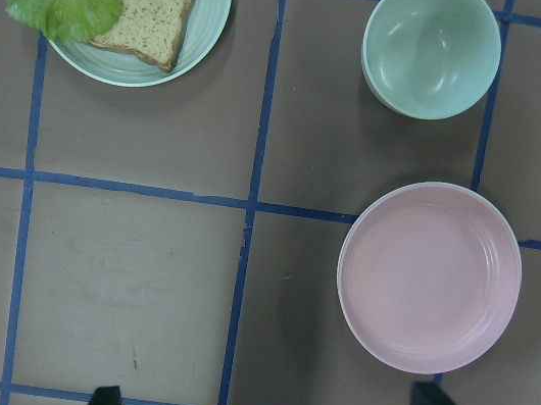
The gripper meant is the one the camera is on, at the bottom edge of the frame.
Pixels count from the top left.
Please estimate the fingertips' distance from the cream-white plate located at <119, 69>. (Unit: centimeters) Around 42.1 cm
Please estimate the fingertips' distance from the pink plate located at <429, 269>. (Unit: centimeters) Around 42.6 cm
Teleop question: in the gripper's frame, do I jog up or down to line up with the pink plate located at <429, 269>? Down
